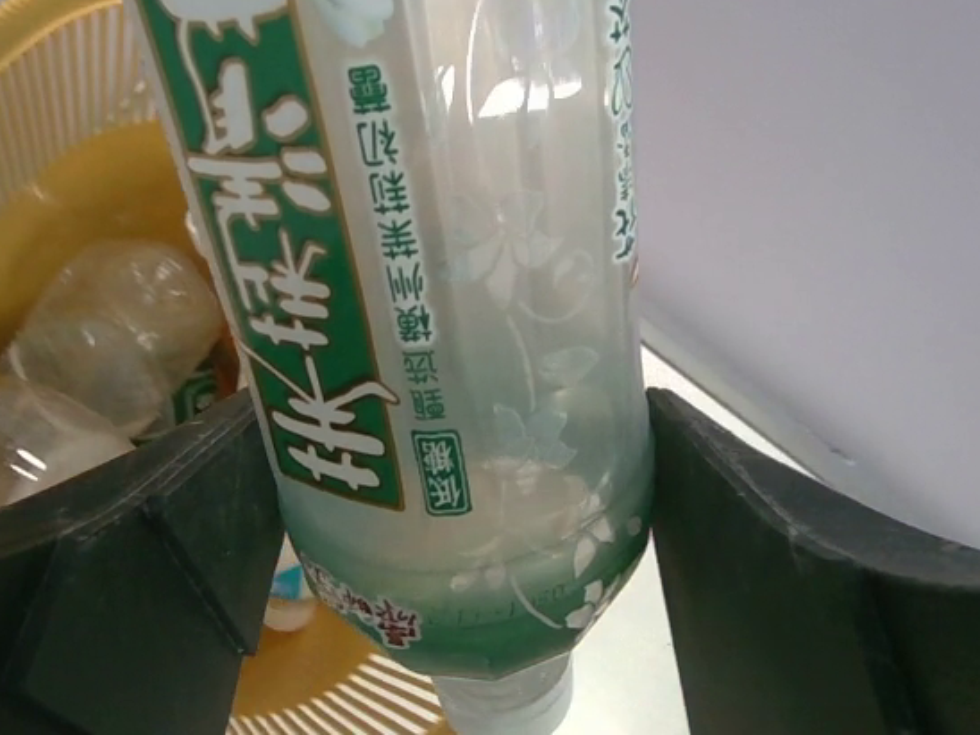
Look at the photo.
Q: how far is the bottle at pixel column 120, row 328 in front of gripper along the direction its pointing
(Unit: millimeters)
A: about 132 mm
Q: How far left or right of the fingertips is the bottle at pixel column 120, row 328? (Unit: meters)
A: left 0.165 m
